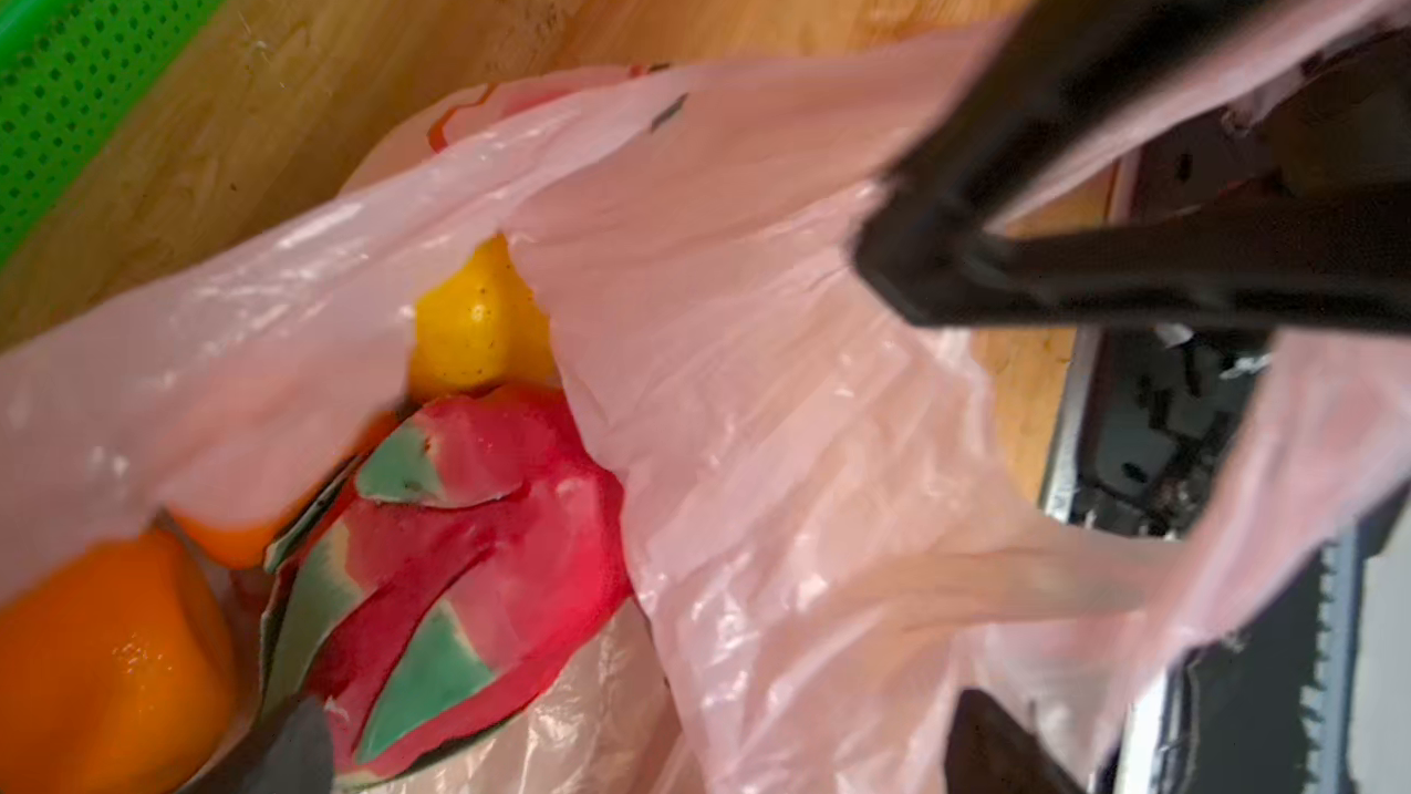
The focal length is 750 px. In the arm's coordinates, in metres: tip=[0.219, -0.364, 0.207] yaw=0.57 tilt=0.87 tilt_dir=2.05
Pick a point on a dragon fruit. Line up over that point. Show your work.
Dragon fruit: at (457, 568)
Where the gripper would land: (572, 674)
Offset right in the picture: about -0.034 m
Offset up in the picture: about 0.027 m
Picture right, in the arm's axes = (cos(yaw), sin(yaw)) = (cos(0.57), sin(0.57)) = (0.842, 0.540)
Picture up, in the arm's axes = (-sin(yaw), cos(yaw)) = (-0.540, 0.842)
Move = offset right * picture right + offset up * picture up = -0.034 * (0.842, 0.540) + 0.027 * (-0.540, 0.842) = (-0.043, 0.004) m
New position = tip + move = (0.219, -0.364) + (-0.043, 0.004) = (0.176, -0.360) m
Length of the move = sqrt((-0.043)^2 + 0.004^2) = 0.043 m
Already lined up (within 0.02 m)? 0.043 >= 0.02, so no
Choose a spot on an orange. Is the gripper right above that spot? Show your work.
Orange: at (95, 670)
Where the gripper would land: (572, 674)
Offset right in the picture: about -0.130 m
Offset up in the picture: about 0.003 m
Picture right, in the arm's axes = (cos(yaw), sin(yaw)) = (cos(0.57), sin(0.57)) = (0.842, 0.540)
Picture up, in the arm's axes = (-sin(yaw), cos(yaw)) = (-0.540, 0.842)
Move = offset right * picture right + offset up * picture up = -0.130 * (0.842, 0.540) + 0.003 * (-0.540, 0.842) = (-0.111, -0.068) m
New position = tip + move = (0.219, -0.364) + (-0.111, -0.068) = (0.108, -0.432) m
Length of the move = sqrt((-0.111)^2 + (-0.068)^2) = 0.130 m
Lined up (within 0.02 m)? 0.130 >= 0.02, so no
